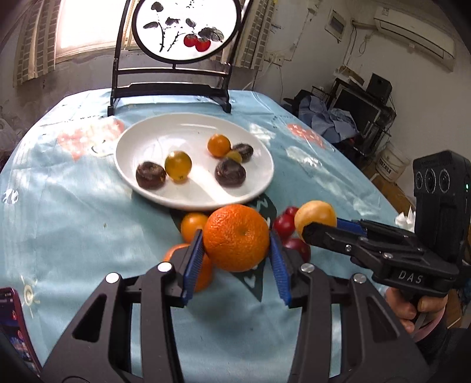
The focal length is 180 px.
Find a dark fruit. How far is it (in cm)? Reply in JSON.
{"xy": [229, 173], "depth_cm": 25.1}
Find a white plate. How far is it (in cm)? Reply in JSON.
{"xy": [151, 138], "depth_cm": 29.5}
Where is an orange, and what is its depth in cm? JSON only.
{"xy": [236, 237], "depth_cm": 10.1}
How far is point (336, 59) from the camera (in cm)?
120.3
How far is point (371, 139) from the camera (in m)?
1.077
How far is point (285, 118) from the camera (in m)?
0.572
